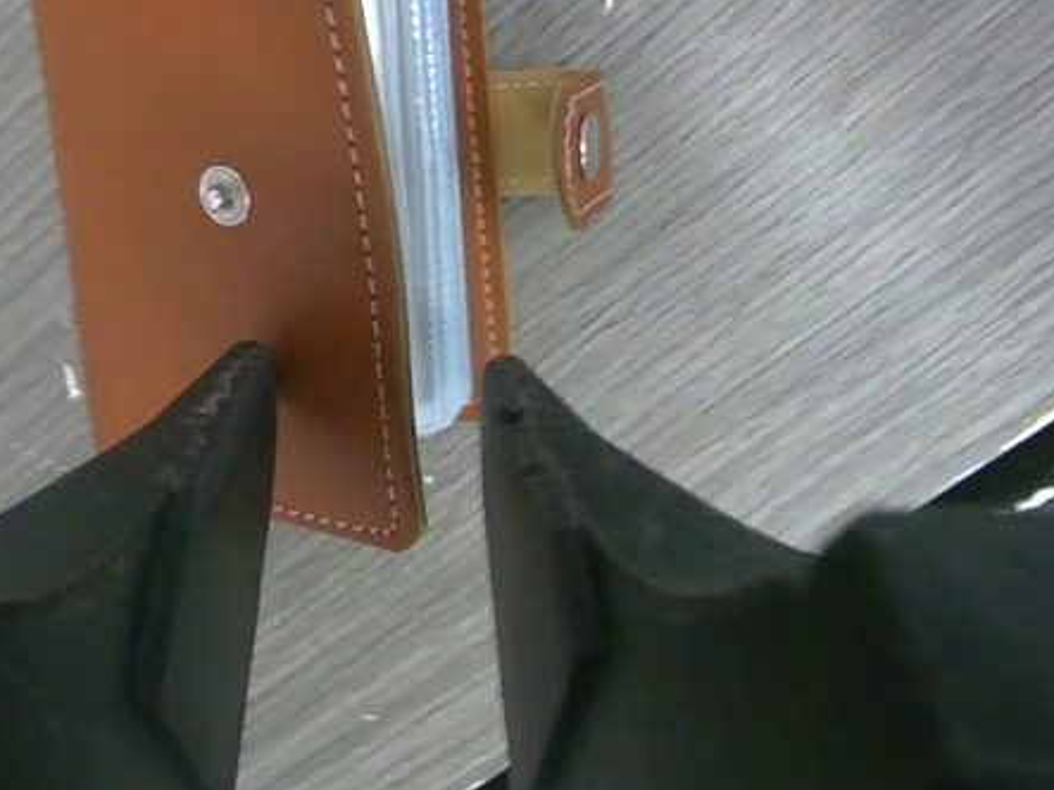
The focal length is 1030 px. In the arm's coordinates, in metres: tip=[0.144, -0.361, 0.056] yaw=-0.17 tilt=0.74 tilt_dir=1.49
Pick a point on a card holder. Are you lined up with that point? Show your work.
Card holder: pixel (289, 155)
Spot straight below the gripper: (372, 374)
Error right in the image: about -0.010 m
Error up in the image: about 0.032 m
Image right, in the arm's axes = (cos(yaw), sin(yaw)) = (cos(-0.17), sin(-0.17)) = (0.986, -0.169)
Image up, in the arm's axes = (-sin(yaw), cos(yaw)) = (0.169, 0.986)
Move = error right * image right + error up * image up = -0.010 * (0.986, -0.169) + 0.032 * (0.169, 0.986) = (-0.004, 0.033) m
New position = tip + move = (0.144, -0.361) + (-0.004, 0.033) = (0.140, -0.328) m
Distance to move = sqrt((-0.004)^2 + 0.033^2) = 0.033 m
Lined up (within 0.02 m)? 0.033 >= 0.02, so no
